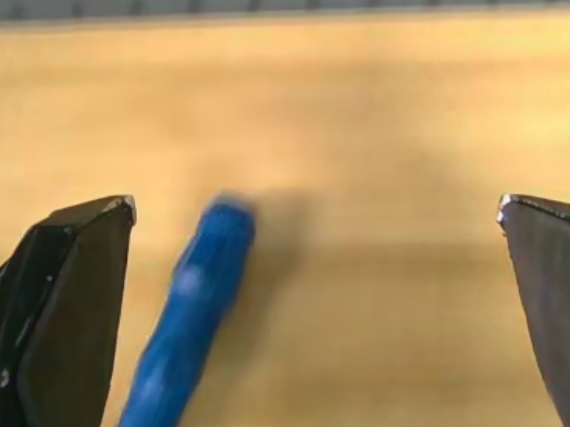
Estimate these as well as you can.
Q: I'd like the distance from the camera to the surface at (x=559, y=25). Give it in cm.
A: 25.6 centimetres or so.
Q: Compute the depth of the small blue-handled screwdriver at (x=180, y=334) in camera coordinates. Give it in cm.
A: 18.5 centimetres from the camera.
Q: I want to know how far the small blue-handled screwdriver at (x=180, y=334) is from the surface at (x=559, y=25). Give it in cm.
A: Roughly 20.1 centimetres in a straight line.
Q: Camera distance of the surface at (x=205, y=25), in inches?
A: The depth is 10.2 inches.
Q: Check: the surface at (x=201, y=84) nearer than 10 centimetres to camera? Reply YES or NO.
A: NO.
